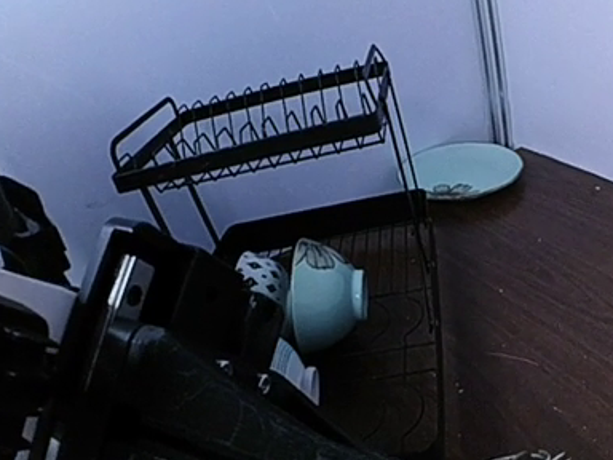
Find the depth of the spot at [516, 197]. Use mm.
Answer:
735mm
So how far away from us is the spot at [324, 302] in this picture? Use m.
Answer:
0.507m
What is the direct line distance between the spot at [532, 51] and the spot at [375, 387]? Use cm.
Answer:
59.1cm
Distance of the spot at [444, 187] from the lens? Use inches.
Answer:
31.8in
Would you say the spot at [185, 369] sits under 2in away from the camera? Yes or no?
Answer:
no
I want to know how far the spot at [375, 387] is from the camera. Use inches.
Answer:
19.2in
